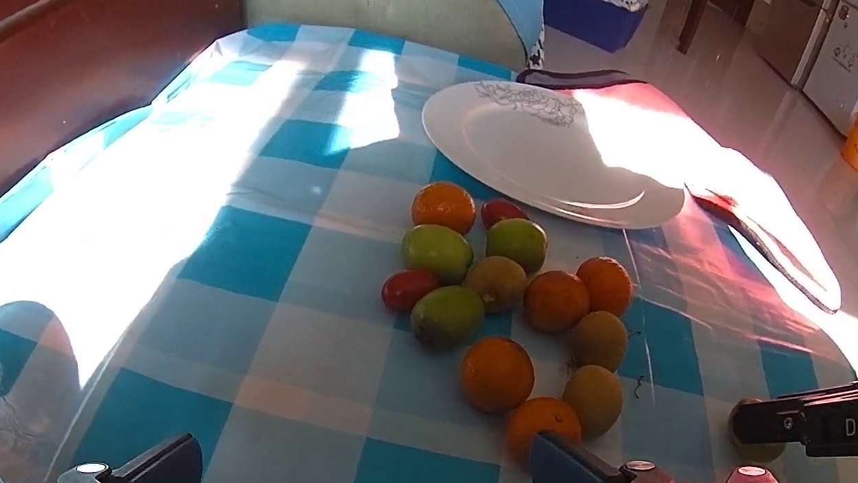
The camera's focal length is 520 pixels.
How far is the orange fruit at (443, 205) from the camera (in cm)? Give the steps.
Actual size ~ 3.4 cm
Opposite edges: (414, 200), (476, 212)
Apparent size = sqrt((476 - 414)**2 + (212 - 200)**2) = 63 px
Depth = focal length * actual size / apparent size = 520 * 3.4 / 63 = 28.1 cm
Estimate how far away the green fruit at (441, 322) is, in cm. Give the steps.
Actual size ~ 3.3 cm
Opposite edges: (421, 343), (473, 290)
Apparent size = sqrt((473 - 421)**2 + (343 - 290)**2) = 74 px
Depth = focal length * actual size / apparent size = 520 * 3.3 / 74 = 23.2 cm
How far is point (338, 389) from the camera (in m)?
0.215
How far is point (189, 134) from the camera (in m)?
0.341
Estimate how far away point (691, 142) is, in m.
0.372
